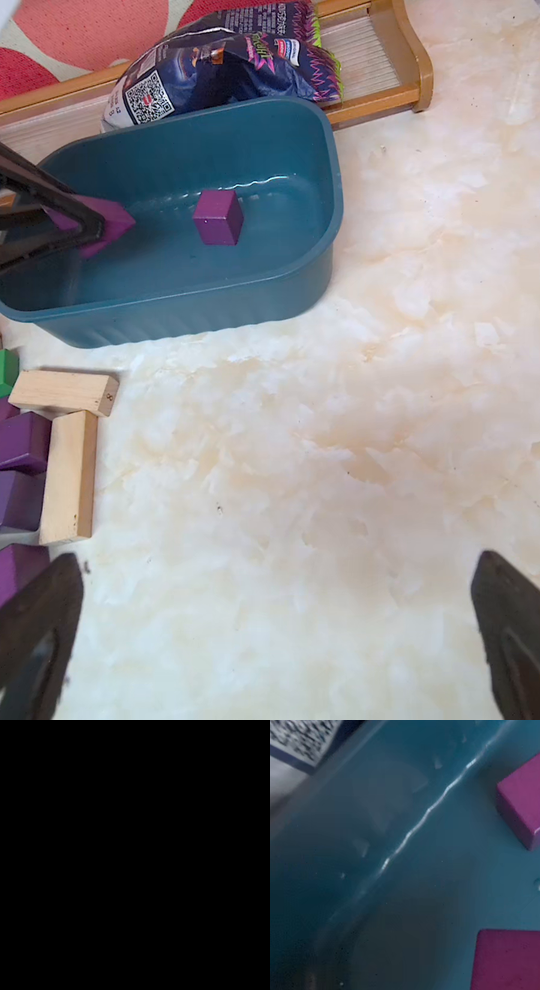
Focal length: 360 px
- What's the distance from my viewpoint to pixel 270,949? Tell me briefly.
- Pixel 270,949 has a depth from the camera of 16 centimetres.
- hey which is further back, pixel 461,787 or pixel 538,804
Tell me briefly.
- Ranking pixel 461,787 and pixel 538,804 by depth, the farther comes out as pixel 461,787.
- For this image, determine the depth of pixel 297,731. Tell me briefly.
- Seen from the camera, pixel 297,731 lies at a depth of 14 centimetres.
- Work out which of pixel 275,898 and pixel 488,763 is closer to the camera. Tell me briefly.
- Of pixel 275,898 and pixel 488,763, the shallower in depth is pixel 275,898.
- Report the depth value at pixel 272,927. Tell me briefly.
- Seen from the camera, pixel 272,927 lies at a depth of 16 centimetres.
